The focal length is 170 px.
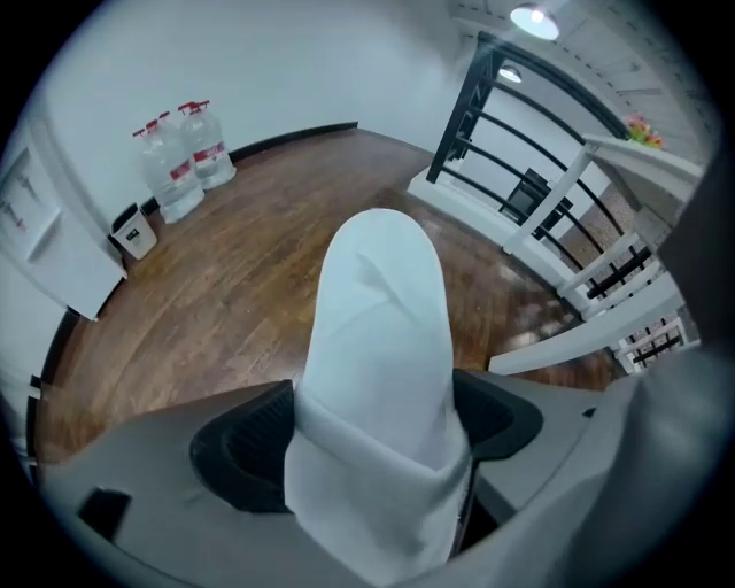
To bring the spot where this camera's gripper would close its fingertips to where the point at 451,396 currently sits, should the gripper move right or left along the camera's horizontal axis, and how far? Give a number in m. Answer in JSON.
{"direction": "right", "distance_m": 0.041}

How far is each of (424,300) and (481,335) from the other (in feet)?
1.983

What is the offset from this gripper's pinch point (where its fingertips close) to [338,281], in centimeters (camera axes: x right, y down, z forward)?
(-3.0, -5.9, 0.2)

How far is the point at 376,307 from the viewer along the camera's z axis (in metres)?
0.108

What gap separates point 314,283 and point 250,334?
253 mm

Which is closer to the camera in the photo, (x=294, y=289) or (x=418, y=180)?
(x=294, y=289)

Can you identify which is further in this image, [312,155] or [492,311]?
[312,155]

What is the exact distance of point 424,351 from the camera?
102mm

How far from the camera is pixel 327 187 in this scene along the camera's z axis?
89.6 centimetres

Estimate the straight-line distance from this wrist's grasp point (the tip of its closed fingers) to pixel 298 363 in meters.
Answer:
0.397

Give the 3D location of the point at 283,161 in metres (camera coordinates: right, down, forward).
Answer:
(-0.668, -0.984, 1.047)

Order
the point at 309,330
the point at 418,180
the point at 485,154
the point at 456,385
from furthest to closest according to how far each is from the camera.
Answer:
the point at 418,180 → the point at 485,154 → the point at 309,330 → the point at 456,385

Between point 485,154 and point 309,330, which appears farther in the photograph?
point 485,154

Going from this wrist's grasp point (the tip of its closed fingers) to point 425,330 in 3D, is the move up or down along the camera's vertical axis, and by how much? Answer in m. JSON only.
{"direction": "up", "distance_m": 0.029}

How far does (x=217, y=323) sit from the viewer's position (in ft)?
1.396

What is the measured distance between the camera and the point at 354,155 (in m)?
1.257

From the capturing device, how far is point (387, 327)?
10.4 cm

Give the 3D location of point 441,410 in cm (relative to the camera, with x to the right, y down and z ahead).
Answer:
(4.3, 7.3, 8.9)

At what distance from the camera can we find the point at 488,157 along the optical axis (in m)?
0.691

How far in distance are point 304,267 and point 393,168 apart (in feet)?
3.866

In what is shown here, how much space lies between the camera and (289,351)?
0.432m

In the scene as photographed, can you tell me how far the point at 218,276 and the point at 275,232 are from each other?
282 mm

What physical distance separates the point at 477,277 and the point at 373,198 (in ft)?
2.236

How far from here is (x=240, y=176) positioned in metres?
0.879

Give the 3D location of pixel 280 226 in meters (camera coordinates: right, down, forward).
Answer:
(-0.390, -0.277, 0.672)

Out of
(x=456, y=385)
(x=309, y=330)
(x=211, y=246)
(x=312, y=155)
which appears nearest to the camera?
(x=456, y=385)

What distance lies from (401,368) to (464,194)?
125.3cm
